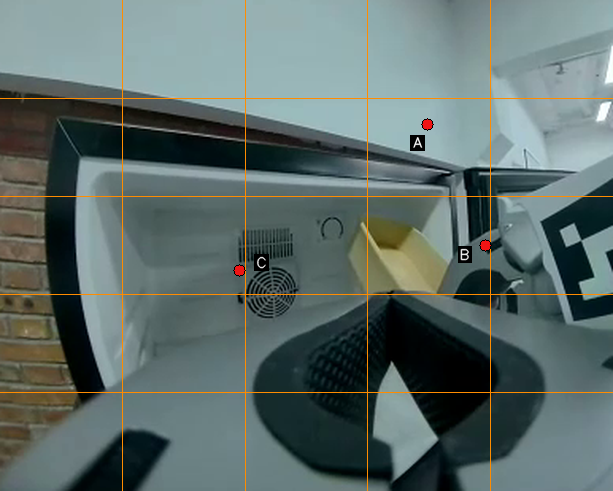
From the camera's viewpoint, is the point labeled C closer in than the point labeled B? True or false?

False

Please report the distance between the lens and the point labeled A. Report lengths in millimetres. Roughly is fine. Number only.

992

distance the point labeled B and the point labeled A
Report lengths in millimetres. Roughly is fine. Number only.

1149

